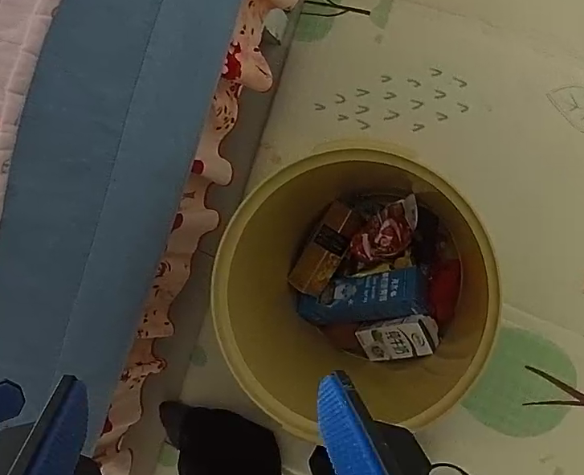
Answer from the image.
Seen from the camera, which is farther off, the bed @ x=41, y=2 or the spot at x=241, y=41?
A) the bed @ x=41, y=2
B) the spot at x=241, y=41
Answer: B
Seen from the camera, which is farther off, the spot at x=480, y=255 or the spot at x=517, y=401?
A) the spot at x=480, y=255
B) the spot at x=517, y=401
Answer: B
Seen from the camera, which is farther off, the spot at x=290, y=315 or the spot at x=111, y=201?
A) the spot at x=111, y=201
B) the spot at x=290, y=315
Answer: B
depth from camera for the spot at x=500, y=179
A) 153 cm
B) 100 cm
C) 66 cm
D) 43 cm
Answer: C
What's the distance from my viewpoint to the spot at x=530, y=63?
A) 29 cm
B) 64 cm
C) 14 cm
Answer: B
